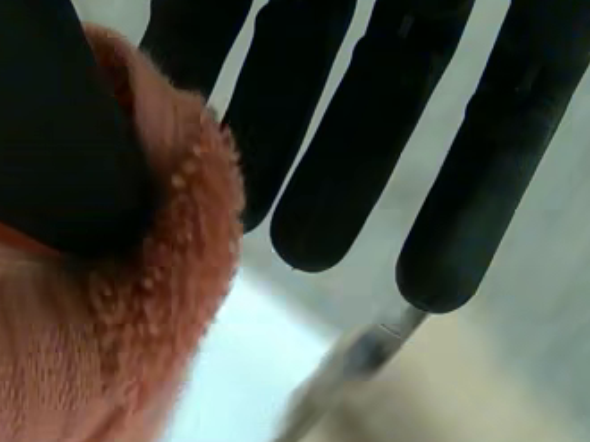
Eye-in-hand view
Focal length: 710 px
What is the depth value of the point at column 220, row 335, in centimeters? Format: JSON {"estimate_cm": 57.1}
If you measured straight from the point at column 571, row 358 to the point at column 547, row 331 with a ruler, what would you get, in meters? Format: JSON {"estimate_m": 0.036}
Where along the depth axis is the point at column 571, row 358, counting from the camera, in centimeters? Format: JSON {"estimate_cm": 70.9}
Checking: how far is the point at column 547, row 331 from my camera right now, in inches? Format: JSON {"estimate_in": 27.8}
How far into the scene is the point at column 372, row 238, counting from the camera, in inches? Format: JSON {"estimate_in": 28.0}
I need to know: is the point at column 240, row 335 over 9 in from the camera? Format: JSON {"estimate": true}
